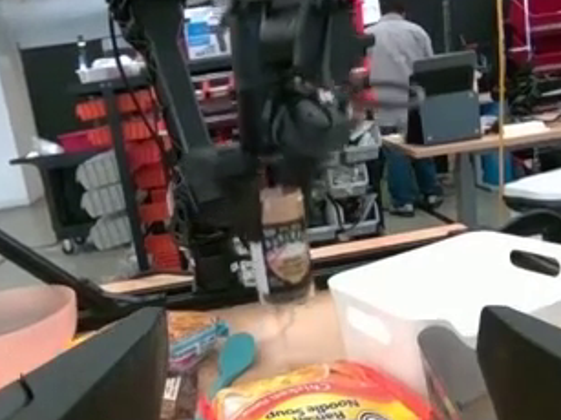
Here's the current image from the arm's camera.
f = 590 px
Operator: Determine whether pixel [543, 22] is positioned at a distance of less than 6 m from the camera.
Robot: Yes.
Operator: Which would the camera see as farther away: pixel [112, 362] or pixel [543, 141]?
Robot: Pixel [543, 141].
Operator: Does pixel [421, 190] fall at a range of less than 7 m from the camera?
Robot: Yes.
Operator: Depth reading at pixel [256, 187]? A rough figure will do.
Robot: 0.6 m.
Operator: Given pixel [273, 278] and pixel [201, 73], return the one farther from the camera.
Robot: Pixel [201, 73].
